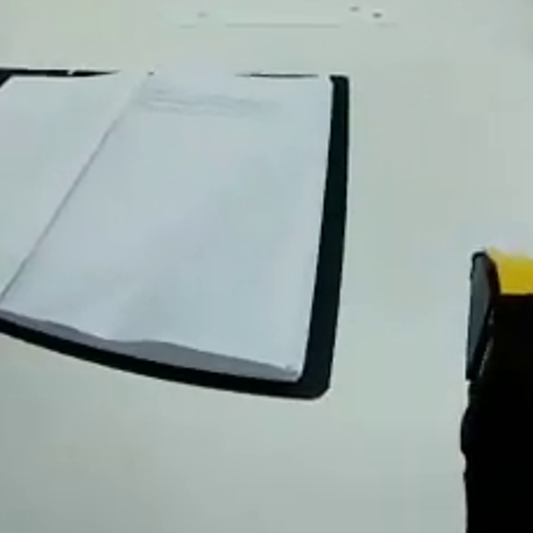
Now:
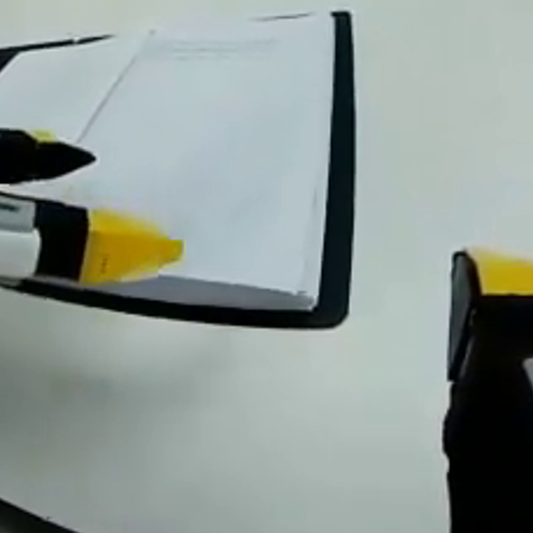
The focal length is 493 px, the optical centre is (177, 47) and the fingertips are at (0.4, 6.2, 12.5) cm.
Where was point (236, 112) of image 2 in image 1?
[231, 175]
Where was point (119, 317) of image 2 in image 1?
[108, 372]
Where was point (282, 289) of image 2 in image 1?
[267, 362]
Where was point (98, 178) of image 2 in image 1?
[90, 227]
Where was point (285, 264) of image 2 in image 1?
[272, 335]
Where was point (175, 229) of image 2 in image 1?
[164, 292]
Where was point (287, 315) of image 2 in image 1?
[272, 384]
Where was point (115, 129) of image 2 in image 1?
[108, 178]
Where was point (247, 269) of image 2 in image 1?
[234, 340]
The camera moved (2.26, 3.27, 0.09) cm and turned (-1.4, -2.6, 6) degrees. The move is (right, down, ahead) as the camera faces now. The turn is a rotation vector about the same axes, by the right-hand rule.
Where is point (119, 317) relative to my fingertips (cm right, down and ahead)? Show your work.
Same point in image 1: (108, 372)
Lens distortion: large, but it mostly cancels out here
Without the rotation = (108, 372) rotated by (1.4, 2.6, -6) degrees = (165, 358)
Disparity in x = 165 - 119 = 46 px
Pixels from centre = 165 - 177 = -12 px
Depth = (focal length · move right - pixels from centre · move ahead) / disparity = (493 · 2.26 - (-12) · 0.09) / 46 = (1114.18 - (-1.08)) / 46 = 1115.26 / 46 = 24.2 cm
Right of the camera ≈ -3.1 cm
Down from the camera ≈ 14.9 cm
From the fingertips = (right, down, depth) - fingertips = (-3.1, 14.9, 24.2) - (0.4, 6.2, 12.5) = (-3.5, 8.7, 11.7) cm
Between the fingers? no
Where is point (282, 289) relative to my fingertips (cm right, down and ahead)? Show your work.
Same point in image 1: (267, 362)
Lens distortion: too large to triangulate
Depth by eye ≈ 21.0 cm
Right of the camera ≈ 5.0 cm
Down from the camera ≈ 11.5 cm
From the fingertips = (right, down, depth) - fingertips = (5.0, 11.5, 21.0) - (0.4, 6.2, 12.5) = (4.6, 5.3, 8.5) cm
Between the fingers? no
